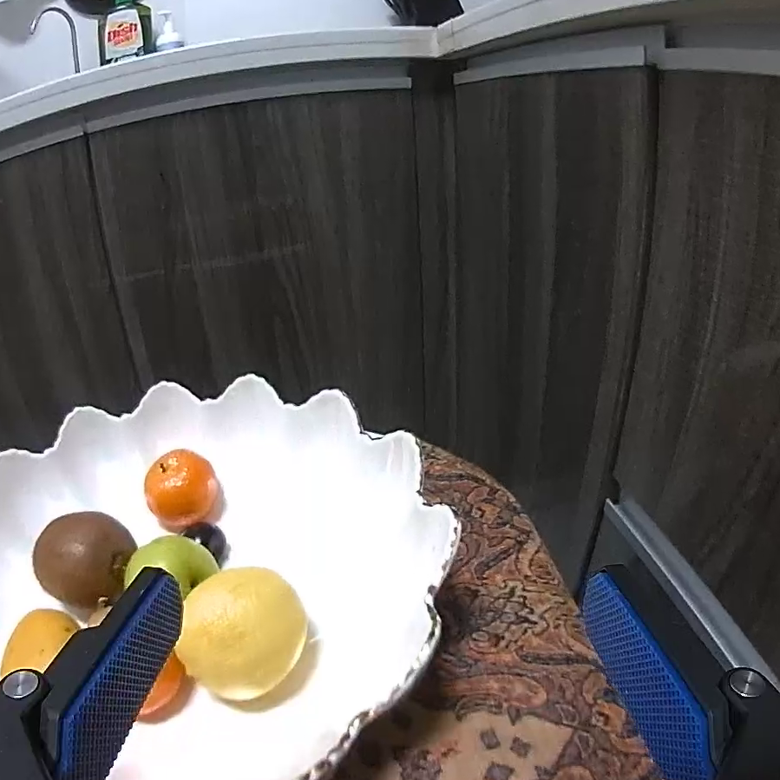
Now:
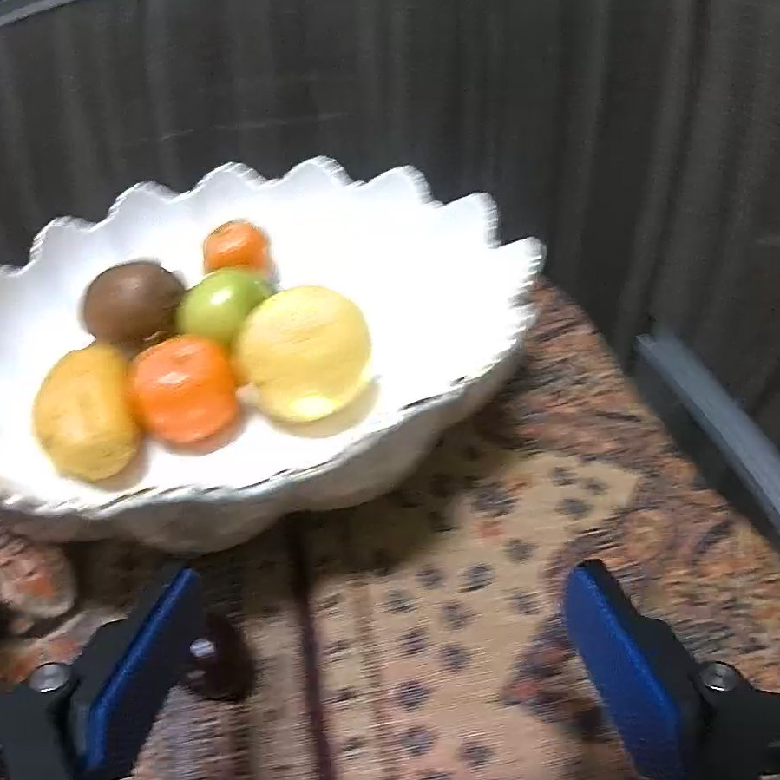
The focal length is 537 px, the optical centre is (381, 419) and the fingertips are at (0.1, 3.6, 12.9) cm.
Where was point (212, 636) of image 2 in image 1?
out of view
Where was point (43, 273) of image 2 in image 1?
out of view
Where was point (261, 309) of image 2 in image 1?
[194, 603]
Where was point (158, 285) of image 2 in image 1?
[103, 545]
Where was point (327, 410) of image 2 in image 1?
[264, 692]
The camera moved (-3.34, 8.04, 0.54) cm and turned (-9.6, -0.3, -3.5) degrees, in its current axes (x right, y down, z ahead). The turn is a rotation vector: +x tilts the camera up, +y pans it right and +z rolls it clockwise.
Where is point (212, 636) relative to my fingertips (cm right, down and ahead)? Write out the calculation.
Same point in image 1: out of view, so can't triangulate
Estimated depth: about 14.1 cm
Right of the camera: about -4.9 cm
Down from the camera: about 6.3 cm
From the fingertips = (right, down, depth) - fingertips = (-4.9, 6.3, 14.1) - (0.1, 3.6, 12.9) = (-5.0, 2.7, 1.2) cm
Would the fingertips close on that exact spot? no
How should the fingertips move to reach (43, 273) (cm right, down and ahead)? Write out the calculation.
Same point in image 1: out of view, so can't triangulate
Estimated depth: about 26.2 cm
Right of the camera: about -19.9 cm
Down from the camera: about -8.6 cm
From the fingertips = (right, down, depth) - fingertips = (-19.9, -8.6, 26.2) - (0.1, 3.6, 12.9) = (-20.0, -12.2, 13.3) cm
Would the fingertips close on that exact spot? no
